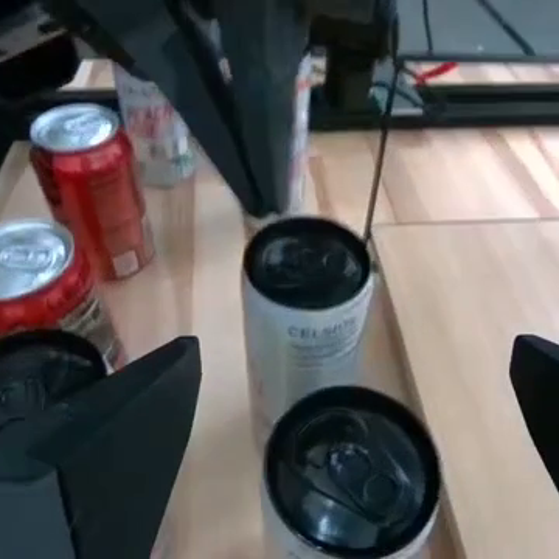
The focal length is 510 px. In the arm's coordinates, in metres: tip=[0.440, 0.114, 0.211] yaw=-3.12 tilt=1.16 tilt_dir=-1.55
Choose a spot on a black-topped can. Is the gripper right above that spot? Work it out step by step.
Black-topped can: at (351, 466)
Spot straight below the gripper: (352, 477)
Offset right in the picture ≈ -0.001 m
Offset up in the picture ≈ 0.003 m
Picture right, in the arm's axes = (cos(yaw), sin(yaw)) = (cos(-3.12), sin(-3.12)) = (-1.000, -0.022)
Picture up, in the arm's axes = (-sin(yaw), cos(yaw)) = (0.022, -1.000)
Move = offset right × picture right + offset up × picture up = -0.001 × (-1.000, -0.022) + 0.003 × (0.022, -1.000) = (0.001, -0.003) m
Target = tip + move = (0.440, 0.114) + (0.001, -0.003) = (0.441, 0.111) m
Length of the move = √(0.001² + (-0.003)²) = 0.003 m
Lined up (within 0.02 m)? 0.003 < 0.02, so yes
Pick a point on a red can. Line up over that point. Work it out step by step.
Red can: at (83, 149)
Spot straight below the gripper: (352, 477)
Offset right in the picture ≈ -0.159 m
Offset up in the picture ≈ 0.215 m
Picture right, in the arm's axes = (cos(yaw), sin(yaw)) = (cos(-3.12), sin(-3.12)) = (-1.000, -0.022)
Picture up, in the arm's axes = (-sin(yaw), cos(yaw)) = (0.022, -1.000)
Move = offset right × picture right + offset up × picture up = -0.159 × (-1.000, -0.022) + 0.215 × (0.022, -1.000) = (0.164, -0.212) m
Target = tip + move = (0.440, 0.114) + (0.164, -0.212) = (0.604, -0.098) m
Length of the move = √(0.164² + (-0.212)²) = 0.268 m
Lined up before the move (within 0.02 m)? 0.268 ≥ 0.02, so no
